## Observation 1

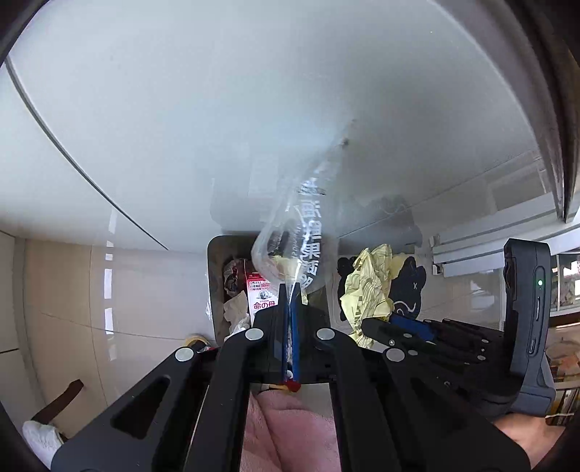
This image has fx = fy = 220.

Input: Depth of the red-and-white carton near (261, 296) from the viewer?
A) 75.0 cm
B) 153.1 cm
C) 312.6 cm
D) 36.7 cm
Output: D
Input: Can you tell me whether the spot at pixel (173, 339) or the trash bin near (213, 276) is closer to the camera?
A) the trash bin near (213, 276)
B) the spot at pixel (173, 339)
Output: A
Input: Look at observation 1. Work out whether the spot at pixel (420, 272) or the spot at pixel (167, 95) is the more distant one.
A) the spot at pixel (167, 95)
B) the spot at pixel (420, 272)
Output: B
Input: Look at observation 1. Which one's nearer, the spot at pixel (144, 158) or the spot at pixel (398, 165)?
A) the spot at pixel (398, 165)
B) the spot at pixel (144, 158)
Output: B
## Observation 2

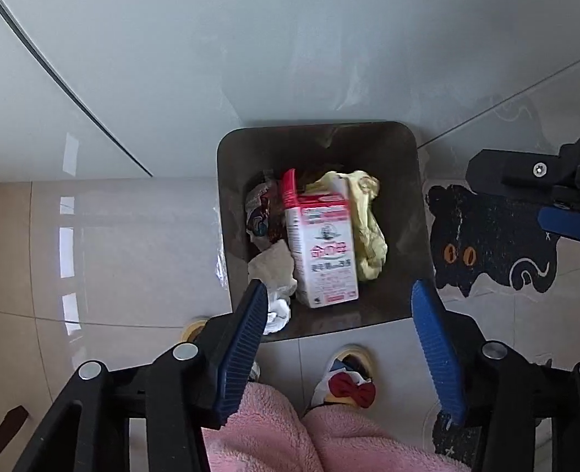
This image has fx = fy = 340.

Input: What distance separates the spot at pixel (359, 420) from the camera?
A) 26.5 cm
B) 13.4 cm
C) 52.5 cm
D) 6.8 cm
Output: C
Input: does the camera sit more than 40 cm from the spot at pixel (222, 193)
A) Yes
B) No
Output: B
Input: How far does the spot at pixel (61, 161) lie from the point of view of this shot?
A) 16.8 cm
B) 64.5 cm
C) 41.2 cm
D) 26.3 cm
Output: C
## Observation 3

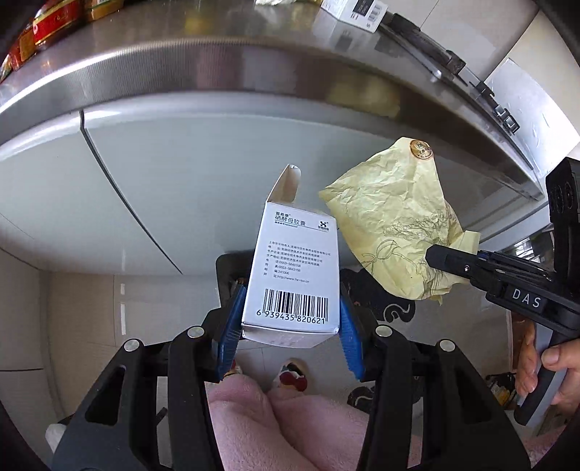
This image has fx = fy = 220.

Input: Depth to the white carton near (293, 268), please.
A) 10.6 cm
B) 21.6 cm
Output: A
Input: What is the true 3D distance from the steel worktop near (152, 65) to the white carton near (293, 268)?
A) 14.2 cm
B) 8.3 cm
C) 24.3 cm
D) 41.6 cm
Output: A
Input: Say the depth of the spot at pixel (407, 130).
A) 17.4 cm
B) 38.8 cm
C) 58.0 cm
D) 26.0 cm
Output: A
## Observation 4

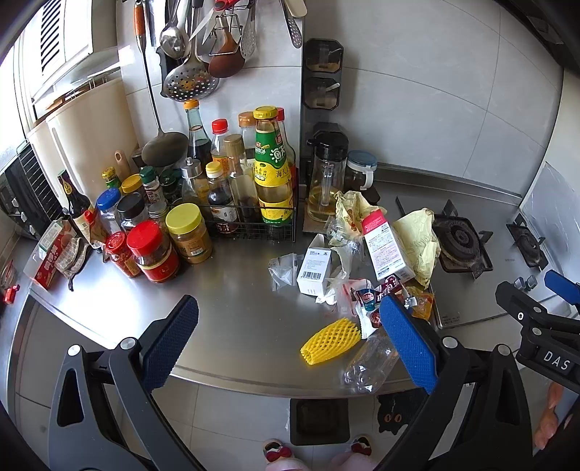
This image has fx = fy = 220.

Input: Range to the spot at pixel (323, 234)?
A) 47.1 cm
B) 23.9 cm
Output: A
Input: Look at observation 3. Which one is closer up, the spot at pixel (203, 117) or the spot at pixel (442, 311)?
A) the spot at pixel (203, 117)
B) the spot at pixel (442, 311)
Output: A
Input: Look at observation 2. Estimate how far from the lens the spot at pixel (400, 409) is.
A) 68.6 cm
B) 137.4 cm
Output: A
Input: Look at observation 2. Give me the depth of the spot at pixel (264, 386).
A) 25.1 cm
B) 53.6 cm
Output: B
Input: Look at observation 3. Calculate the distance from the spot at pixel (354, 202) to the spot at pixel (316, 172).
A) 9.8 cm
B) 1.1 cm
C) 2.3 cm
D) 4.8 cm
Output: A
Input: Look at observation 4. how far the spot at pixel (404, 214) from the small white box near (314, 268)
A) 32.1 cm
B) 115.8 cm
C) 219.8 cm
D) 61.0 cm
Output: A
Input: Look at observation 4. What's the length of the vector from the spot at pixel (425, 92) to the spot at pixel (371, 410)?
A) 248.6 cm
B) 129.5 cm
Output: B
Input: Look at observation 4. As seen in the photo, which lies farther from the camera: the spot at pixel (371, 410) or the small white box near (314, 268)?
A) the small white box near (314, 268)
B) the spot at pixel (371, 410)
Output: B
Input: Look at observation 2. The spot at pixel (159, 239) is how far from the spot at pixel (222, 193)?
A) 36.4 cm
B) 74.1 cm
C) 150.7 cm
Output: A
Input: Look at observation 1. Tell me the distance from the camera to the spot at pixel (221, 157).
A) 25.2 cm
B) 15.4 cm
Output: B
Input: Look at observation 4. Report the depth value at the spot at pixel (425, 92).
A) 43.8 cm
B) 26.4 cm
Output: A
